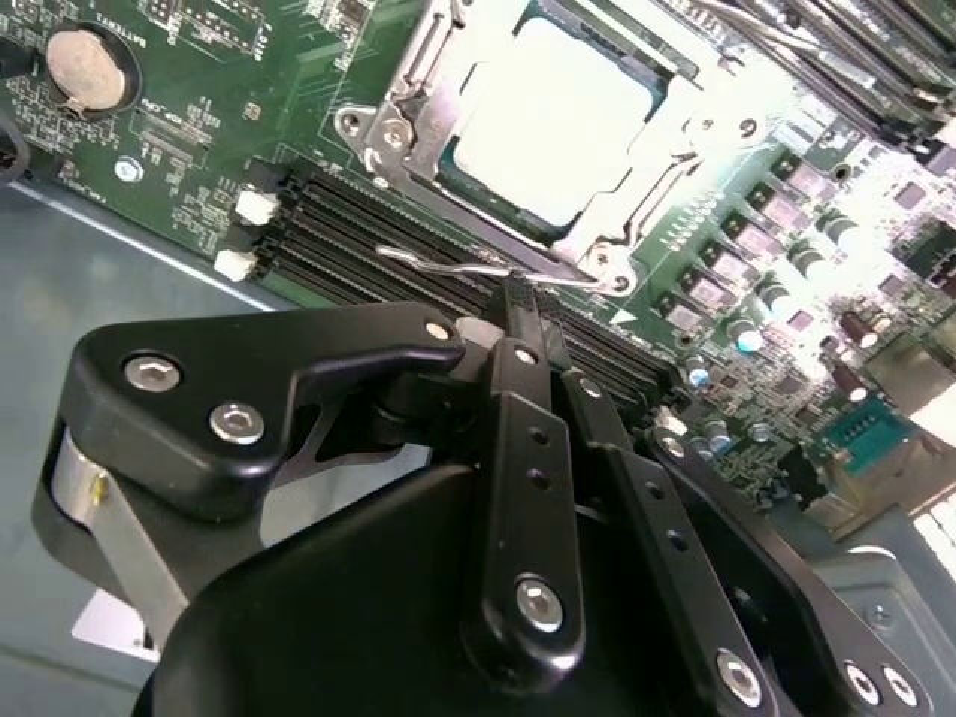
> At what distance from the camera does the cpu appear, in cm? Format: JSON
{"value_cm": 15.4}
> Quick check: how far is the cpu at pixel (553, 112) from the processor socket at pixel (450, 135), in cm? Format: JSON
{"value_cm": 2.8}
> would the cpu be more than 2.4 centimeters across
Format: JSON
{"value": true}
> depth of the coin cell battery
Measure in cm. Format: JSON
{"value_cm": 15.4}
